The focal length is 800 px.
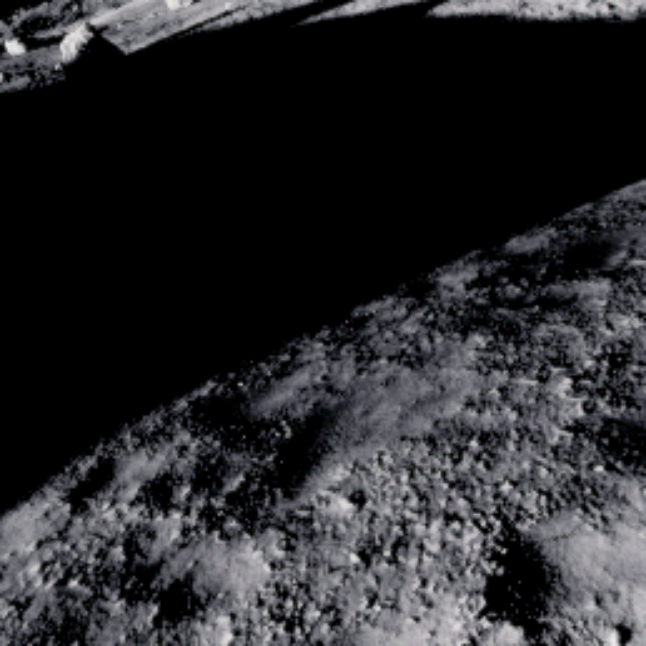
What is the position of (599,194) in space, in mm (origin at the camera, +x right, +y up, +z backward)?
(4289, 1968, -11867)

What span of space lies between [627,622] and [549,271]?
551 centimetres

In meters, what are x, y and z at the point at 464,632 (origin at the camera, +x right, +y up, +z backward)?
(0.62, -1.34, -3.32)

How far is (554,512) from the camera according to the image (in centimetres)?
381

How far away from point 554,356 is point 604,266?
7.29ft

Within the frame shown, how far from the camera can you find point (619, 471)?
388 cm

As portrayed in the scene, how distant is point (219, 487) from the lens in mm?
5674

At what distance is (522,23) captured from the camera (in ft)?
131

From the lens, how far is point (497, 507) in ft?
13.3

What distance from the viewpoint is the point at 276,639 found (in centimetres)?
385

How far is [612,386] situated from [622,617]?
2152mm

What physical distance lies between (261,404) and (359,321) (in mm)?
2010

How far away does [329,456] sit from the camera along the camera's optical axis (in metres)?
5.41

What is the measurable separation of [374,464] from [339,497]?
0.34 m

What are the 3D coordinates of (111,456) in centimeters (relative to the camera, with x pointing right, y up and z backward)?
(-169, -114, -704)

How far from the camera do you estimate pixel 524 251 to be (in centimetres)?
939

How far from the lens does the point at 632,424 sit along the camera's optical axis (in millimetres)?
4321

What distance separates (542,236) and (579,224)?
556 mm
